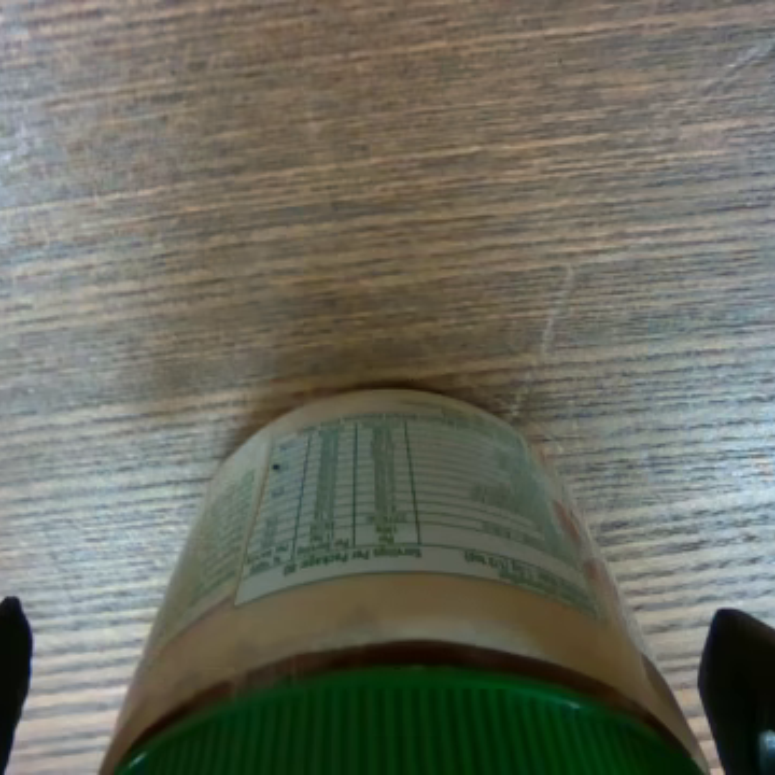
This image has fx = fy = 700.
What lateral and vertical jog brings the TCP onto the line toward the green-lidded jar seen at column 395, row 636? Just 0.3 cm right and 2.0 cm up.
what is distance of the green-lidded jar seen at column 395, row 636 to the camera 6.8 cm or so.
